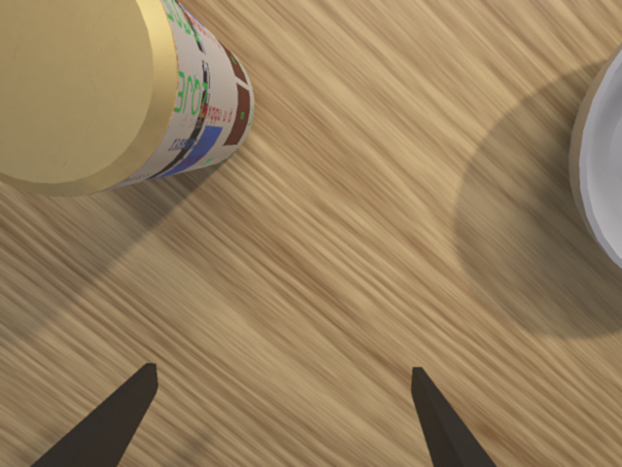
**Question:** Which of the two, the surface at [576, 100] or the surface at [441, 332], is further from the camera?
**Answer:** The surface at [441, 332].

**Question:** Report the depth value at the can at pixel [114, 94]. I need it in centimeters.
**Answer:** 9.5 centimetres.

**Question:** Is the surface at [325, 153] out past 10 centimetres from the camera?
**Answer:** Yes.

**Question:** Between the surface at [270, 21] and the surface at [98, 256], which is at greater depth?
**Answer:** The surface at [98, 256].

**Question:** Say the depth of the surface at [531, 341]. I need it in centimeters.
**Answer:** 23.8 centimetres.

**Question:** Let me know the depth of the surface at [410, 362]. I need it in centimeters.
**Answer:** 24.4 centimetres.

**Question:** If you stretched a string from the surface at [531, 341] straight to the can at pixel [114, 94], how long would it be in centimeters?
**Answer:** 24.9 centimetres.

